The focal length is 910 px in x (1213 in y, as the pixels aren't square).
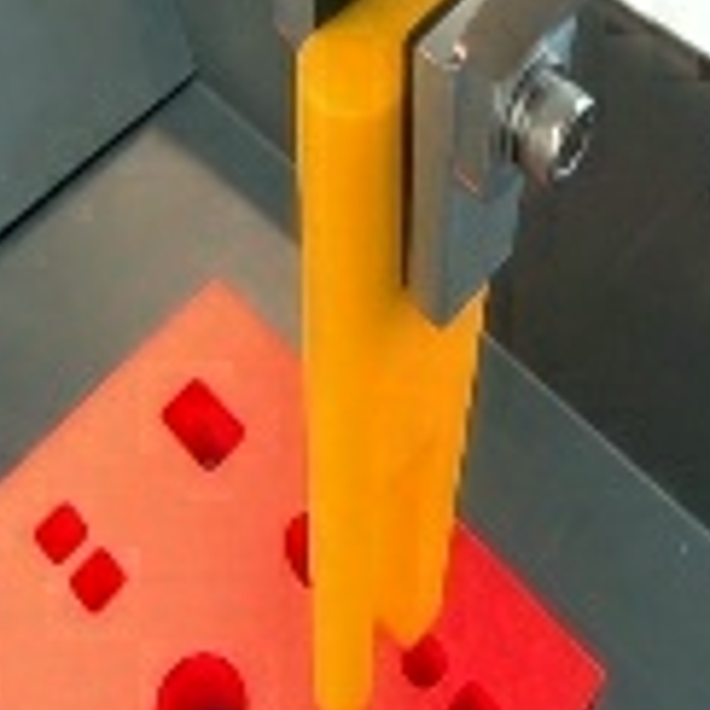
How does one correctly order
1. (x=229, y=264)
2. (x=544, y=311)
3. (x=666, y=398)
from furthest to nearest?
(x=229, y=264)
(x=544, y=311)
(x=666, y=398)

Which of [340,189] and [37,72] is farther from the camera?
[37,72]

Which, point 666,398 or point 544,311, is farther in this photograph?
point 544,311

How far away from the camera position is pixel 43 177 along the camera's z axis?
53.4 cm

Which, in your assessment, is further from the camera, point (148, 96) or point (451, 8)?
point (148, 96)

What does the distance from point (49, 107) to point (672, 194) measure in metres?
0.349

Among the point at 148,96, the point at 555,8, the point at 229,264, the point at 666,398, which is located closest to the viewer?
the point at 555,8

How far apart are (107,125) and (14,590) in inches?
10.26

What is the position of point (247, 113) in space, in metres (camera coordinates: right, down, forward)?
(-0.067, -0.113, 0.572)

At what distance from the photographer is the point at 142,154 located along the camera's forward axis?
1.839 feet

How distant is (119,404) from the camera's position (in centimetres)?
41.1

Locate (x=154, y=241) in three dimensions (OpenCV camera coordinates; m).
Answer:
(-0.116, -0.049, 0.526)

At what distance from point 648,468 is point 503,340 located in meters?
0.091

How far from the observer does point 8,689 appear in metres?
0.347

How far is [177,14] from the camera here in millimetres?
583

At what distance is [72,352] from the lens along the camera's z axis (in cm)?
48.8

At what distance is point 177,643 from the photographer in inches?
14.07

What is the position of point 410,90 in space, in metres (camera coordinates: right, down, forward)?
(0.007, -0.027, 0.125)

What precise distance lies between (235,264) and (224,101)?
0.107 metres

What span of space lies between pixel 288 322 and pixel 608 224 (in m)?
0.174

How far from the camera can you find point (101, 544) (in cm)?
37.7

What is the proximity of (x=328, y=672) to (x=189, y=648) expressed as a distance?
0.489 ft

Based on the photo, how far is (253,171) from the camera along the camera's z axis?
55.5cm
